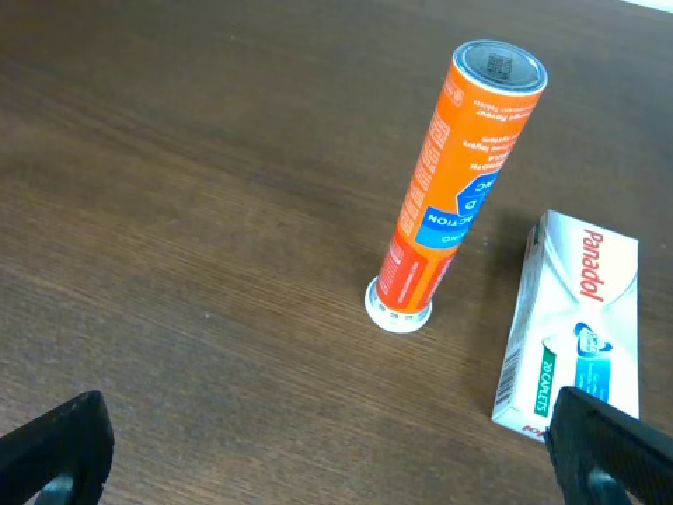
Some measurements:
If we cropped this photo down to only its right half, would the white Panadol box at (572, 341) still be in it?
A. yes
B. no
A

Would you be wrong to say the white Panadol box at (572, 341) is in neither the centre nor the left of the picture?
A. yes
B. no
B

One statement says the orange cylindrical tube is right of the image centre; another says it is left. Which should be accepted, the second or the first?
A. the first
B. the second
A

